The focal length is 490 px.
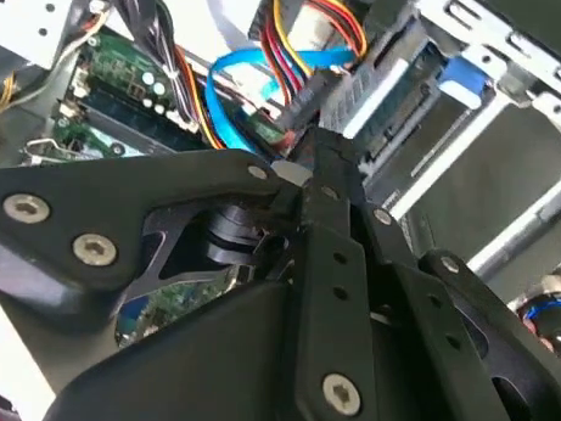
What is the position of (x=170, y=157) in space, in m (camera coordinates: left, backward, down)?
(0.023, -0.100, -0.011)

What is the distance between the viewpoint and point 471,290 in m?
0.11

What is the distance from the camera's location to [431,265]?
0.11 meters

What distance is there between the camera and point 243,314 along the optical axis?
7.8 cm

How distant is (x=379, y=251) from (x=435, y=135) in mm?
102

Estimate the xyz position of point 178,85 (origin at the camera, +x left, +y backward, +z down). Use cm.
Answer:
(5.9, -27.6, -7.2)

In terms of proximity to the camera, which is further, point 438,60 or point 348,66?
point 348,66

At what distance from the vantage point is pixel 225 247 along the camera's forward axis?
0.11 m

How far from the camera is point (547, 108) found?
0.18m

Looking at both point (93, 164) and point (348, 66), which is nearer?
point (93, 164)

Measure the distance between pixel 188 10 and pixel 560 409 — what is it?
0.31 m

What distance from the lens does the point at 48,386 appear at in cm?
6.3

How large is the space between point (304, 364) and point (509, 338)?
0.06 m

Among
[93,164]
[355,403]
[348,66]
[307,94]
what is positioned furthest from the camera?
[348,66]

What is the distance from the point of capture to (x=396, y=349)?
8.7cm

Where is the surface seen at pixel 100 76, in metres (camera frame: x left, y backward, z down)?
(0.126, -0.337, -0.095)

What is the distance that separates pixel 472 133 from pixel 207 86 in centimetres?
10.8

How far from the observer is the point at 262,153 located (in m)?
0.29

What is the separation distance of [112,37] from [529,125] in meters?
0.27

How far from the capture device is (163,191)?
91 millimetres

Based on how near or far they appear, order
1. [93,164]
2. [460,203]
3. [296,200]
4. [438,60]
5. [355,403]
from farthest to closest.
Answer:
[460,203] > [438,60] > [296,200] > [93,164] > [355,403]

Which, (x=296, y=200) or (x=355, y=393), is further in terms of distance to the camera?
(x=296, y=200)

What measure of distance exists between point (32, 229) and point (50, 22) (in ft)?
0.43
